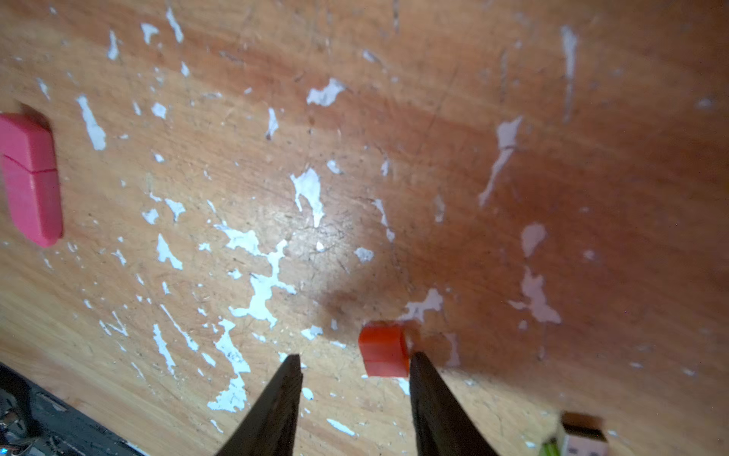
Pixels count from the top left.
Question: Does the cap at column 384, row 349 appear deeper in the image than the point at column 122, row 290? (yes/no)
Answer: No

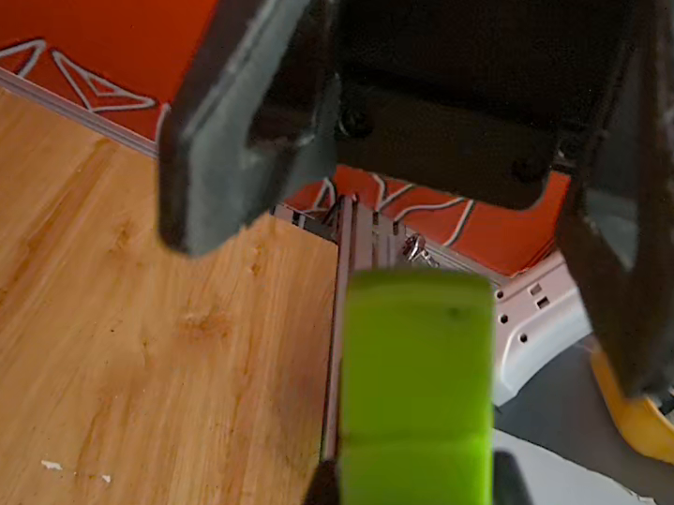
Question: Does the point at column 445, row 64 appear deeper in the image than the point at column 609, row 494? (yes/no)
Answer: No

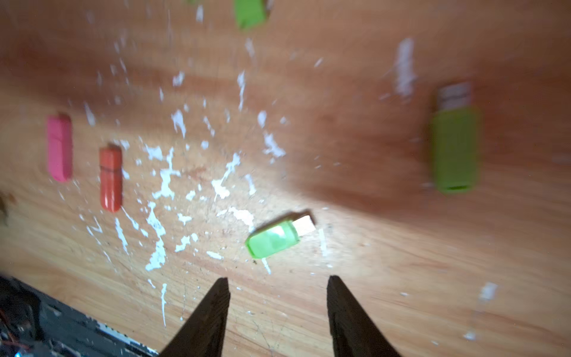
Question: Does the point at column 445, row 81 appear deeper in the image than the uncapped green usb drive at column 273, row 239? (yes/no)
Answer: No

